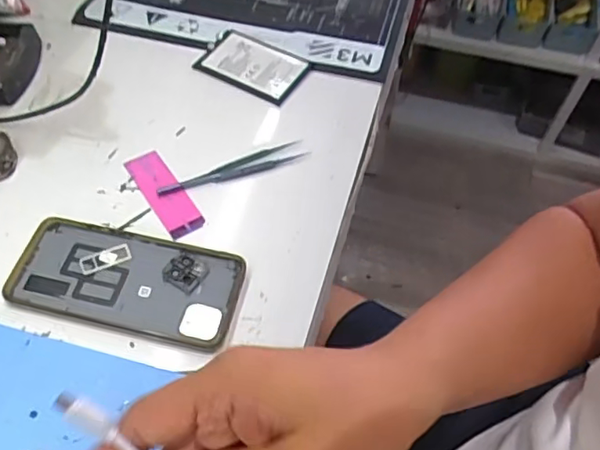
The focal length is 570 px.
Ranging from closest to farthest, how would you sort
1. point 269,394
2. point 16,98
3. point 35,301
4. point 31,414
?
1. point 269,394
2. point 31,414
3. point 35,301
4. point 16,98

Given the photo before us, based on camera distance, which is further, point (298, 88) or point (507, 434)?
point (298, 88)

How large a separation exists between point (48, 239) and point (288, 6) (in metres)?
0.386

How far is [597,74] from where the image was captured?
137.6cm

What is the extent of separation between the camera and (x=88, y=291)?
1.333ft

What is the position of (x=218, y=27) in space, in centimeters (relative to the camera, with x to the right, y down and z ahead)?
(-8.7, -20.7, 60.0)

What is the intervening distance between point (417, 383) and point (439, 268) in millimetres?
1142

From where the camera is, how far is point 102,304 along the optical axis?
0.400m

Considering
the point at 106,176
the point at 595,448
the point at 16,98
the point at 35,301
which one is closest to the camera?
the point at 595,448

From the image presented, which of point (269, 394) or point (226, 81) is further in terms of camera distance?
point (226, 81)

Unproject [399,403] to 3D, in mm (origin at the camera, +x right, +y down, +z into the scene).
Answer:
(41, 75, 240)

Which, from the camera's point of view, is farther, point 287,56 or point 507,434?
point 287,56

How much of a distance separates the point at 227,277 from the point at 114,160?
16.2 cm

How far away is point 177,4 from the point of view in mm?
641

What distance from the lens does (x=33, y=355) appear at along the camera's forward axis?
0.370 meters

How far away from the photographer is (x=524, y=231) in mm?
386

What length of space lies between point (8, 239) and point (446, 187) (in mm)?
1241

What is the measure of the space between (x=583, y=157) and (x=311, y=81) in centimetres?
123.8

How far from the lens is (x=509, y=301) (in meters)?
0.334

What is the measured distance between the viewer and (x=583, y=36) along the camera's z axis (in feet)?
4.410

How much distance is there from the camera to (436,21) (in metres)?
1.402

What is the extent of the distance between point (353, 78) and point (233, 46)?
4.97 inches

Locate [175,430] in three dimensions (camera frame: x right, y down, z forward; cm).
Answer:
(-5.1, 8.3, 22.5)
